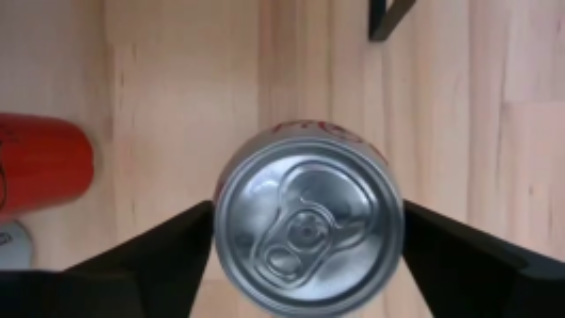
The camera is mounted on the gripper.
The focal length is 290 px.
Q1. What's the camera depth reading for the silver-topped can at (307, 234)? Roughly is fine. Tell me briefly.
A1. About 9 cm.

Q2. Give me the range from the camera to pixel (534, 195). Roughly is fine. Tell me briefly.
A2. Estimated at 19 cm.

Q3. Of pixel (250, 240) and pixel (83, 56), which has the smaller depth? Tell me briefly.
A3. Pixel (250, 240) is closer to the camera.

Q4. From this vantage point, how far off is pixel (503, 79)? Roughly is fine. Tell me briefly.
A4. Roughly 19 cm from the viewpoint.

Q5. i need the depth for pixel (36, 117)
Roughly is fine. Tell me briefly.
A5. 18 cm, roughly.

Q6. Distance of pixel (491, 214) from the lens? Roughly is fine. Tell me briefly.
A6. It's 20 cm away.

